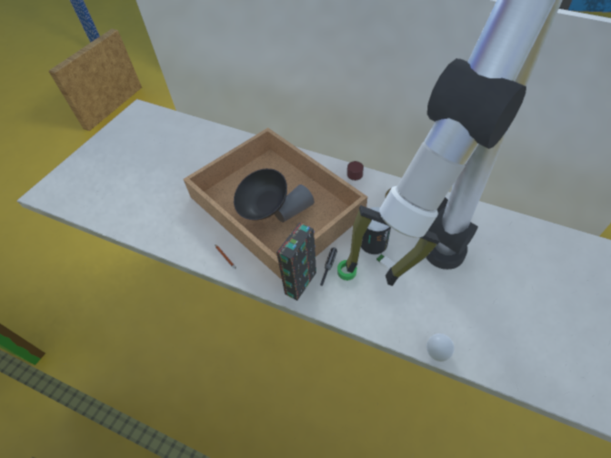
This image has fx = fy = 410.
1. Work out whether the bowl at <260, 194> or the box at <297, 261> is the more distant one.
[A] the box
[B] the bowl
[B] the bowl
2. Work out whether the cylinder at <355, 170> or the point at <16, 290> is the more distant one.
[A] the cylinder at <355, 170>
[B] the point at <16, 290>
[B] the point at <16, 290>
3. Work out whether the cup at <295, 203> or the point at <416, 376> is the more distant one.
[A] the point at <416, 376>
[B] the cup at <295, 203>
[A] the point at <416, 376>
